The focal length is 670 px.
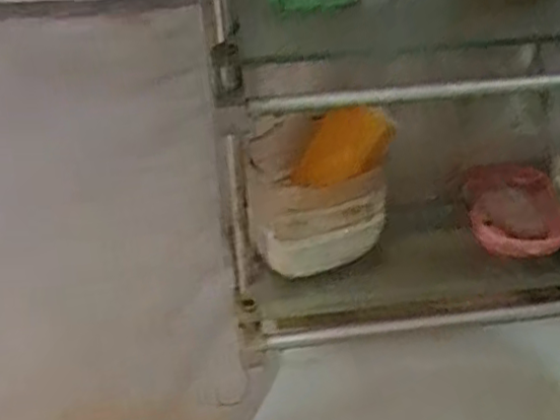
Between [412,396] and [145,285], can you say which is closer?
[412,396]

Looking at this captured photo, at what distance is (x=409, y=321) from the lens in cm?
57.1

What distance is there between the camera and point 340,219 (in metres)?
0.547

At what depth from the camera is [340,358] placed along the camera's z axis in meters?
0.556

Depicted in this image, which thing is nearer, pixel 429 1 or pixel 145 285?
pixel 429 1

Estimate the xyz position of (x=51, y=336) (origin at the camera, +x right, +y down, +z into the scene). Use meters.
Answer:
(-0.237, 0.131, 0.700)

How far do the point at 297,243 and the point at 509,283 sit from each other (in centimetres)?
19.0

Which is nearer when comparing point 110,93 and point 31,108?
point 110,93

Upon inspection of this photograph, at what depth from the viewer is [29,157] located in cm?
67.3

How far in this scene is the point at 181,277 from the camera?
2.237ft

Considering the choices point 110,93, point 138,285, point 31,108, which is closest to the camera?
point 110,93

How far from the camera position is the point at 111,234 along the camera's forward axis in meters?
0.669

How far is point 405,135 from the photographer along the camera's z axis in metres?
0.583

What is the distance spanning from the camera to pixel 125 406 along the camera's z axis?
0.765m

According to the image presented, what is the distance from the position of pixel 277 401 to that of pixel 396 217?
0.216 m

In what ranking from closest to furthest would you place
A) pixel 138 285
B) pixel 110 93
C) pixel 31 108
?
pixel 110 93, pixel 31 108, pixel 138 285

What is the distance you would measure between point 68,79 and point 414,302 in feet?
1.099

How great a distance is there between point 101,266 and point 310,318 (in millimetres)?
248

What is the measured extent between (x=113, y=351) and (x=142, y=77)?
33.1cm

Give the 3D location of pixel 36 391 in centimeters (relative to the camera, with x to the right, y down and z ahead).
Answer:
(-26.7, 19.8, 74.1)

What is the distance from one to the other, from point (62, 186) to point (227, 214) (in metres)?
0.206

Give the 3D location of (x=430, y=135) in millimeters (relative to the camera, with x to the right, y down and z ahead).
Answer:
(135, -67, 598)

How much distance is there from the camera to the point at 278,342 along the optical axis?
1.808 feet
